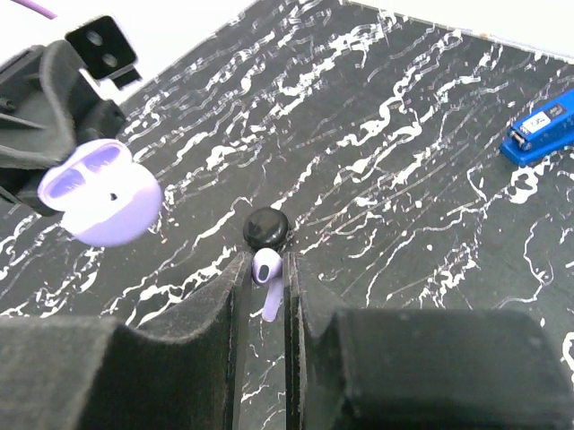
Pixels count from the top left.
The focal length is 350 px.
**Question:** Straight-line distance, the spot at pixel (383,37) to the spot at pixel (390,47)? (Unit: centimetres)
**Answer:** 3.0 cm

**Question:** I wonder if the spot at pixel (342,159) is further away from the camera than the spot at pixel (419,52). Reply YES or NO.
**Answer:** NO

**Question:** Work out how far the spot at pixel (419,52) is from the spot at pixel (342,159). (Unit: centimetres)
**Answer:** 20.2 cm

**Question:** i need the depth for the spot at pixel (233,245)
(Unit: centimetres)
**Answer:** 38.6 cm

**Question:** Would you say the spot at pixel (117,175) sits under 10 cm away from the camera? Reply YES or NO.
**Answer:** NO

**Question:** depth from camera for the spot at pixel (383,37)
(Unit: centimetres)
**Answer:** 50.9 cm

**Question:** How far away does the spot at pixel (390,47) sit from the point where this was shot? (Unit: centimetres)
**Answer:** 49.2 cm

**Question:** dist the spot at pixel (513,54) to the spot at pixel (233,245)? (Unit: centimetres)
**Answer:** 40.9 cm

